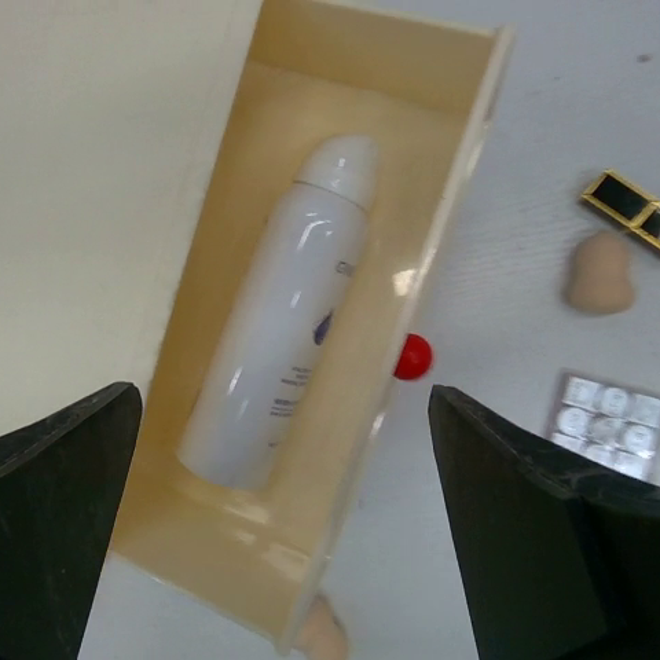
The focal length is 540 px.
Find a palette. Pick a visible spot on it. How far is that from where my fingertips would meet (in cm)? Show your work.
Where the fingertips would meet: at (282, 396), depth ~ 14.9 cm
Palette: at (609, 422), depth ~ 36.8 cm
Ahead = object depth - fingertip depth = 36.8 - 14.9 = 21.9 cm
Right of the fingertips ~ 21.7 cm
Down from the fingertips ~ 4.3 cm
Total distance = sqrt(ahead**2 + right**2 + down**2) = sqrt(21.9**2 + 21.7**2 + 4.3**2) = 31.1 cm
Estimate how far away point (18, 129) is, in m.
0.213
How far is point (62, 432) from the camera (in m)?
0.105
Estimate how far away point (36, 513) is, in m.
0.094
